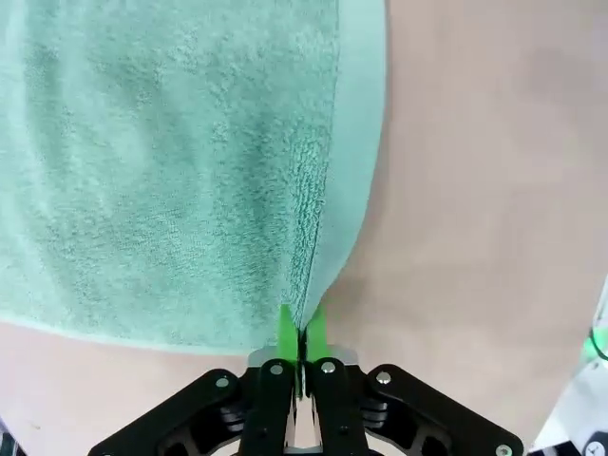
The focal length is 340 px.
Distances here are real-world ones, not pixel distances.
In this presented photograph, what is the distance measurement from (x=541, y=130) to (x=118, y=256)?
224mm

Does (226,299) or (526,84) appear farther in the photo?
(226,299)

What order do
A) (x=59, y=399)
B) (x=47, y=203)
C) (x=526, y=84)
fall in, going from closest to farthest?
(x=526, y=84) < (x=47, y=203) < (x=59, y=399)

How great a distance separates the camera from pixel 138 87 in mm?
138

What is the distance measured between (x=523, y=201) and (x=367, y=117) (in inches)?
3.40

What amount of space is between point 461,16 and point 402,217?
95mm

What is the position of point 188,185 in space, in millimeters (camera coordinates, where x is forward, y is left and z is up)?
(151, 52, 22)

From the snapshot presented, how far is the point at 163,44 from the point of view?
0.427ft

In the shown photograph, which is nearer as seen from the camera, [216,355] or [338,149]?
[338,149]

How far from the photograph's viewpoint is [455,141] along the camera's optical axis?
5.36 inches

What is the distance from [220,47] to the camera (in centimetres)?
13.0

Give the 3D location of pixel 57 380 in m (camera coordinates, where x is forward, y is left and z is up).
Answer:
(0.216, 0.204, -0.122)

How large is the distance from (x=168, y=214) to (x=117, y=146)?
0.043 m

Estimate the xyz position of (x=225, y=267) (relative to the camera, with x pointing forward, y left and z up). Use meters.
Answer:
(0.165, 0.038, -0.016)

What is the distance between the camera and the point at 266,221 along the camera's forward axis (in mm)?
154

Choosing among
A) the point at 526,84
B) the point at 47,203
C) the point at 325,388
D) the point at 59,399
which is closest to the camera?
the point at 325,388

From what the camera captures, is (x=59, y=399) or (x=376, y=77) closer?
(x=376, y=77)

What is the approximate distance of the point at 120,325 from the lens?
18.5 cm

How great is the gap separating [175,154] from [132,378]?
0.512 ft

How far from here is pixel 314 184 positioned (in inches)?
5.63

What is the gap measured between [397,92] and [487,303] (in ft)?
0.378

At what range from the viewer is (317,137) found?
0.139 metres

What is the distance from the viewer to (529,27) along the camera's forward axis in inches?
4.46
